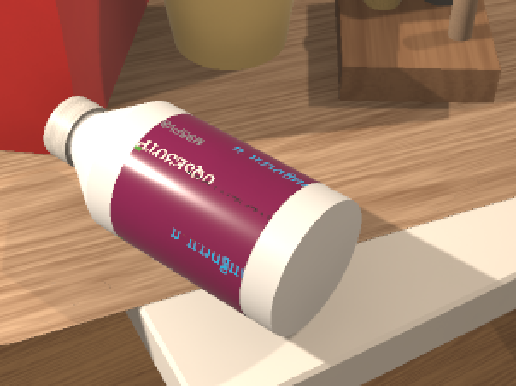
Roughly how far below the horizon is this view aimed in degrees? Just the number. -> 45
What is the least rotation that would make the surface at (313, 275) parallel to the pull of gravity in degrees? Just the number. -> 0
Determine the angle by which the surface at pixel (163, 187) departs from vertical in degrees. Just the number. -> 50
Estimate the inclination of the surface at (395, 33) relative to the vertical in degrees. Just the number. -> 90
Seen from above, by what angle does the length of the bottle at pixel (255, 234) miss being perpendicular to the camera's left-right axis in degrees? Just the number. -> 51
